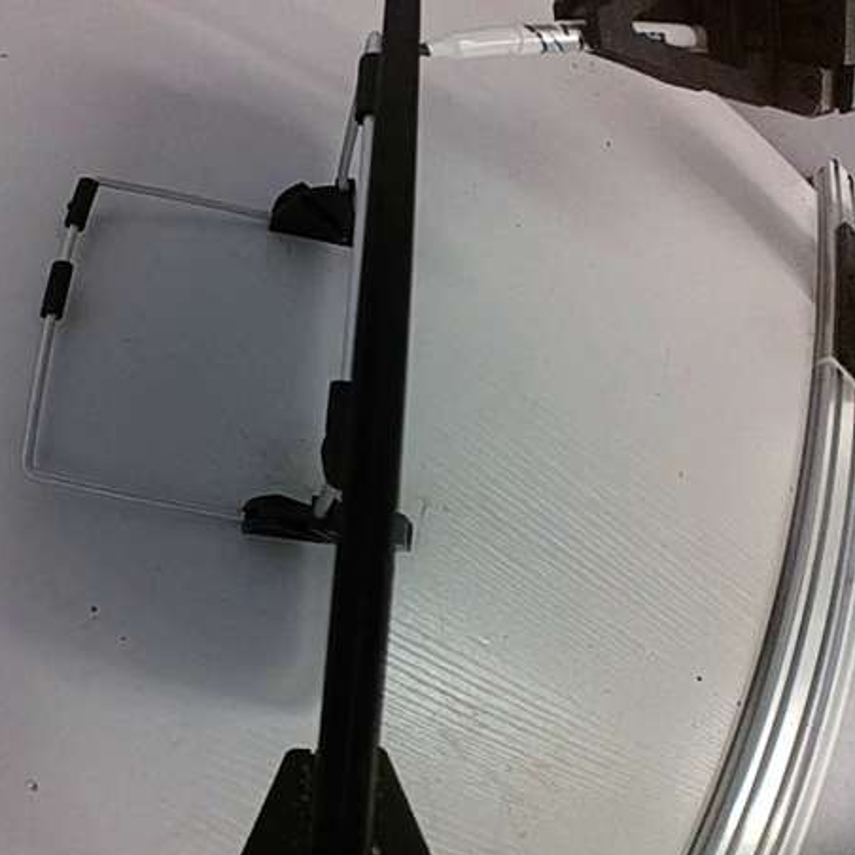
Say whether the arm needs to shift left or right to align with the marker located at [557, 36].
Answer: right
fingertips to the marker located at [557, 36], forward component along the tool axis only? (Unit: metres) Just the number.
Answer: 0.124
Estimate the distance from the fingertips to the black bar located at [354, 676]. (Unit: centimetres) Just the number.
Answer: 4.1
